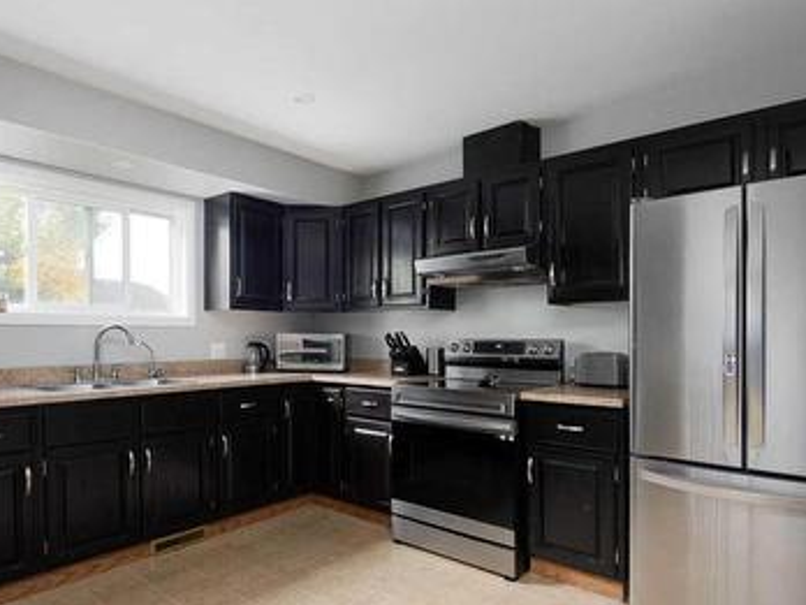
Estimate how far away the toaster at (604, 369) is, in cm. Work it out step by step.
Edges: (573, 369), (628, 369)
Physical size ≈ 30.3 cm
Size in pixels = 628 - 573 = 55 px
Focal length ≈ 520 px
Depth = focal length × physical size / size in pixels = 520 × 30.3 / 55 = 286.5 cm
